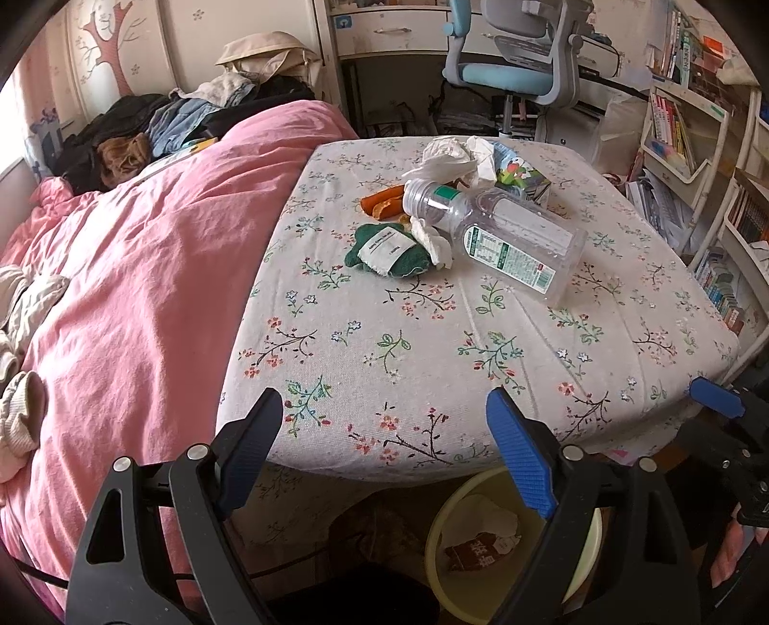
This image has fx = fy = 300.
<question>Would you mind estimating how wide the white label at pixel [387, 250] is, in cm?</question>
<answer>It's about 3.9 cm across.</answer>
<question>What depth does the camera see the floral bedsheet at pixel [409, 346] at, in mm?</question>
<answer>Approximately 197 mm.</answer>
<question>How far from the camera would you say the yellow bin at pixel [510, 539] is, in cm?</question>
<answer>I'd estimate 36.7 cm.</answer>
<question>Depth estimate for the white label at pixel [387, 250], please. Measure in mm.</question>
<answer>Close to 227 mm.</answer>
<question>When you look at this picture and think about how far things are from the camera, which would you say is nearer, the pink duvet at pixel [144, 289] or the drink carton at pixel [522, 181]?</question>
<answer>The pink duvet is nearer the lens.</answer>
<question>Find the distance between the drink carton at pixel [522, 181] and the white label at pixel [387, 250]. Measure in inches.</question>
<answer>Straight line: 6.4 in.</answer>
